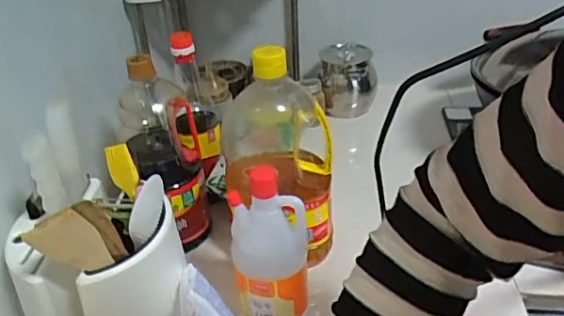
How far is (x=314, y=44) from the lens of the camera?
119.0cm

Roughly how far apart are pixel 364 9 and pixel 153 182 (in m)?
0.897

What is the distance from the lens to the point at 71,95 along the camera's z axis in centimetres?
107.8

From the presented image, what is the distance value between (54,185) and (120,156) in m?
0.082

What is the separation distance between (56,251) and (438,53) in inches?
48.64

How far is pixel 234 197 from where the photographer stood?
0.592 m

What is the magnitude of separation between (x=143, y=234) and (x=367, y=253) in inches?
9.28

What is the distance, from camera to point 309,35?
1.168 m

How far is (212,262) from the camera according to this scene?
2.521ft

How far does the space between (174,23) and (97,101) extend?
10.19 inches

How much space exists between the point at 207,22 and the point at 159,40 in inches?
4.19

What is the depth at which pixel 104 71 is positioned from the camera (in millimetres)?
1074

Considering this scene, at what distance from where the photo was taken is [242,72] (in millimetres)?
1160

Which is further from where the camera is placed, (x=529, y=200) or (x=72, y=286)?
(x=72, y=286)

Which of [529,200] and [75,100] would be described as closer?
[529,200]

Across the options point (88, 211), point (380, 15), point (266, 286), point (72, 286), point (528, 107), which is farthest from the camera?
point (380, 15)

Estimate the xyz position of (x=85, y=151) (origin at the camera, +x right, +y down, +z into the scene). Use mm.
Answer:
(-347, -11, 926)

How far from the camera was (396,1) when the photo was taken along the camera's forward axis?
4.422 ft

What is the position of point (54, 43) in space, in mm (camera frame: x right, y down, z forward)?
(-421, -211, 963)

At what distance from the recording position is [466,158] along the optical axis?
14.10 inches

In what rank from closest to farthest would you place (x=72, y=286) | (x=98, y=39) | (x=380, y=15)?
(x=72, y=286) → (x=98, y=39) → (x=380, y=15)

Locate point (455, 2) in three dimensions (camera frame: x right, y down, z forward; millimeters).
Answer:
(457, -413, 1440)

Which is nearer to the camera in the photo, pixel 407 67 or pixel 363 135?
pixel 363 135
